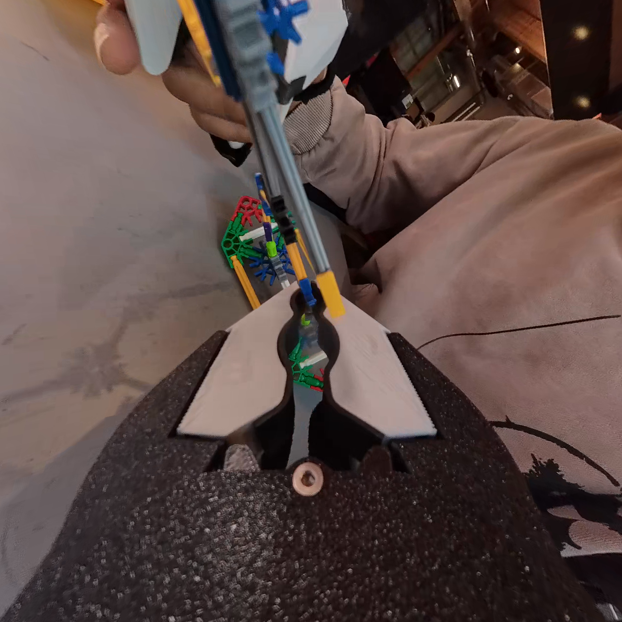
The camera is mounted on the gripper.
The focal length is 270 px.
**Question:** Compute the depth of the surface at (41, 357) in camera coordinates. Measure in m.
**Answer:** The camera is 0.109 metres from the surface at (41, 357).

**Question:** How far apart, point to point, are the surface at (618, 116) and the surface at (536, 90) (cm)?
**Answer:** Looks like 143.9 centimetres.

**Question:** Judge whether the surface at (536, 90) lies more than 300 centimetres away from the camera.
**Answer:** Yep.

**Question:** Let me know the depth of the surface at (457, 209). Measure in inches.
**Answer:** 10.6 inches, roughly.

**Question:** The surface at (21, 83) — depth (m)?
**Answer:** The surface at (21, 83) sits about 0.150 metres away.

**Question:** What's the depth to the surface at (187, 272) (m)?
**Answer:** It's about 0.177 metres away.

